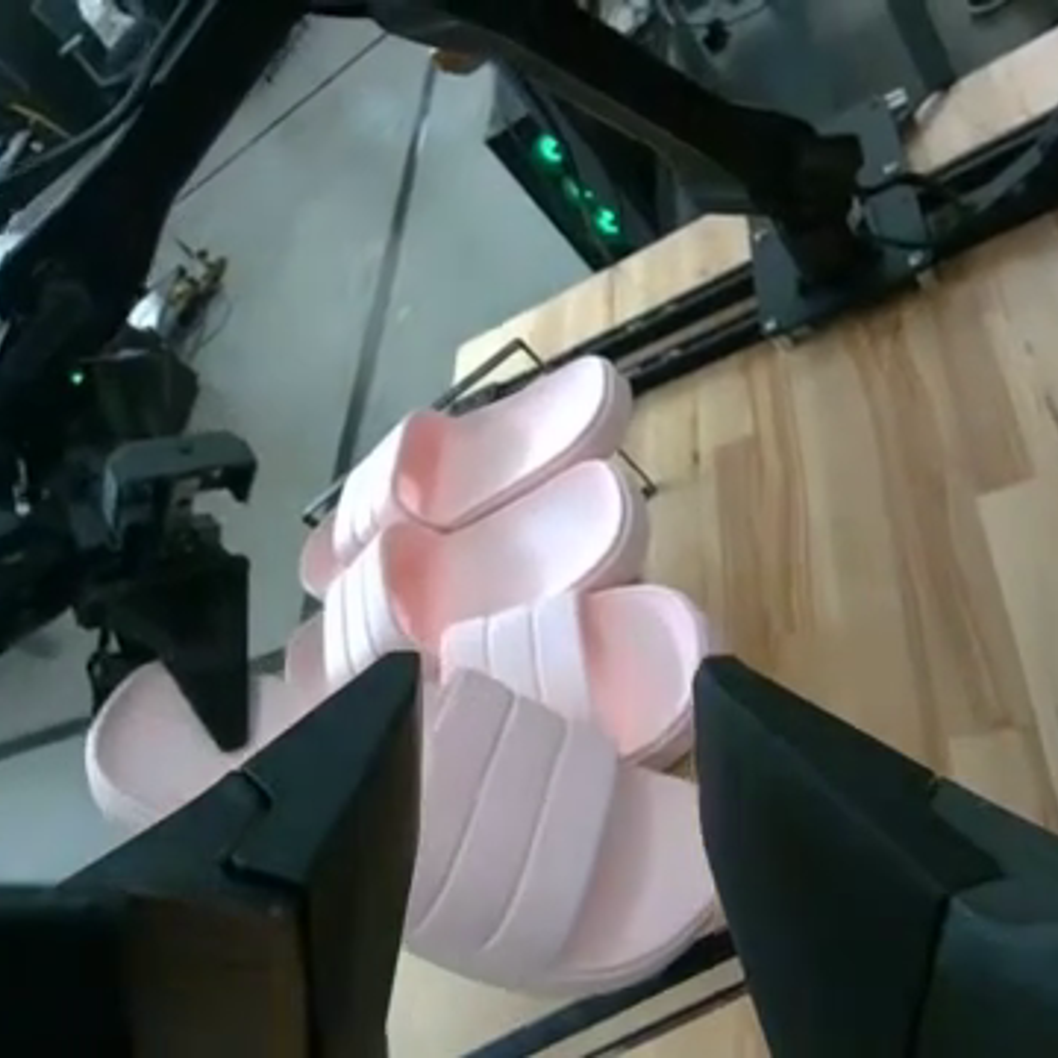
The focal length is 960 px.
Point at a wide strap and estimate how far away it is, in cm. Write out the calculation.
Location: (521, 762)
Endpoints: (465, 973), (537, 703)
Size in the image = sqrt((537 - 465)^2 + (973 - 703)^2) = 279 px
Real size: about 10.4 cm
Depth = focal length * real size / size in the image = 960 * 10.4 / 279 = 35.8 cm
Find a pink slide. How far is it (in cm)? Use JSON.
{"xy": [451, 468], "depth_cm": 59.1}
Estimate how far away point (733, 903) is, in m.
0.089
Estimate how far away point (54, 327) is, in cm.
39.4
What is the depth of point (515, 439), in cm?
57.3
